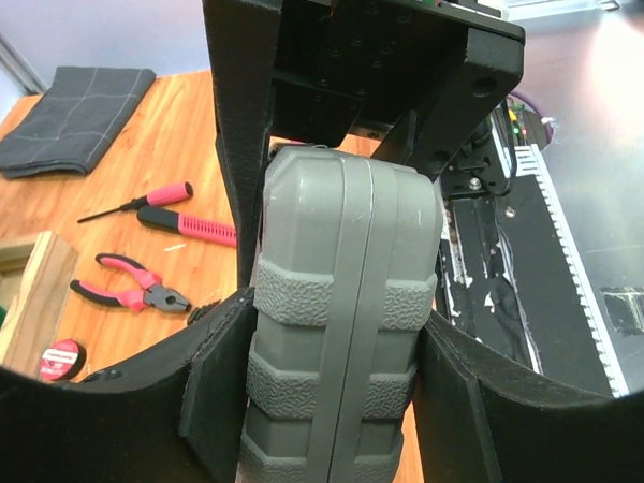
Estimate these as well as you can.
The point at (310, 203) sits 10 cm from the camera.
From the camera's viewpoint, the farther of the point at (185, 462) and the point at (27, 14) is the point at (27, 14).
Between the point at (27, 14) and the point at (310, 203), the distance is 89 cm.
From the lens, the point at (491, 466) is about 6 cm away.
